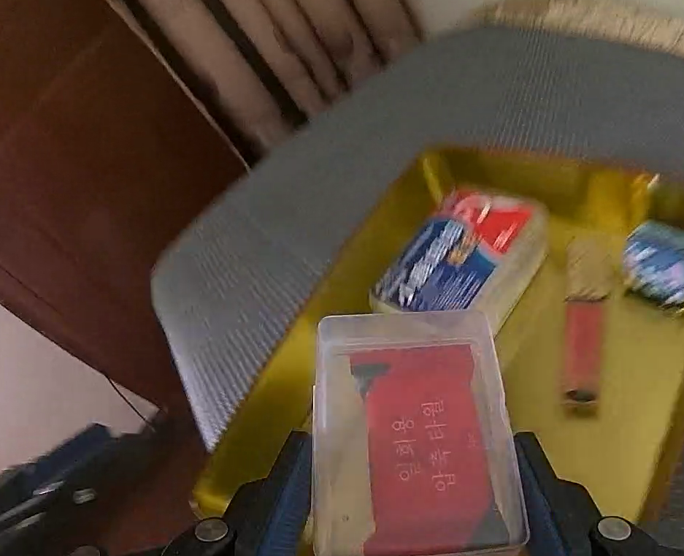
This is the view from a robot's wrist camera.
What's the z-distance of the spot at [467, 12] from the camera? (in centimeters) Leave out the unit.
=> 62.7
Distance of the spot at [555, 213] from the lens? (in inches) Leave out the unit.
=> 8.7
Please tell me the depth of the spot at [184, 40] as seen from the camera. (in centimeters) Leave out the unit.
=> 63.8
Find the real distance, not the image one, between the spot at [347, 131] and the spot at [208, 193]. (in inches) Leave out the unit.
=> 20.6
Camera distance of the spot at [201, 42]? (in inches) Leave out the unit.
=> 25.5
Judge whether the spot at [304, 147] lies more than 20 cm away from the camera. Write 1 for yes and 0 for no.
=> 1
